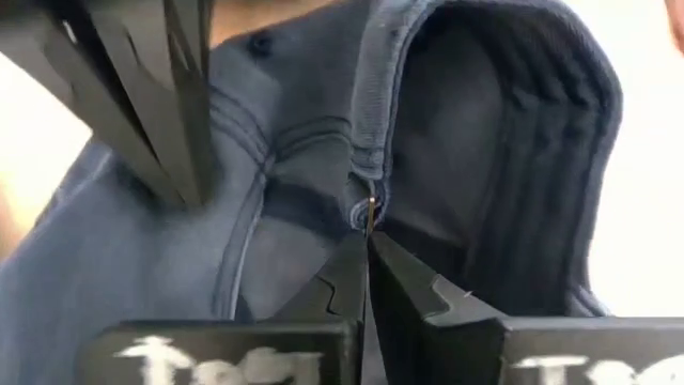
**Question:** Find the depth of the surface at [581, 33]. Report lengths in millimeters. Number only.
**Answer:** 106

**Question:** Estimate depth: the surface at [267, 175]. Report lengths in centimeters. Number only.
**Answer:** 13.7

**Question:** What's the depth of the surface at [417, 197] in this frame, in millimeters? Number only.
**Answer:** 131

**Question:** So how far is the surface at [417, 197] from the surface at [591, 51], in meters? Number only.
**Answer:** 0.071

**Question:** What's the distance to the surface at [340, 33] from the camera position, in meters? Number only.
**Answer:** 0.133

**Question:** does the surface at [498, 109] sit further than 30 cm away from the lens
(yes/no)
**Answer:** No

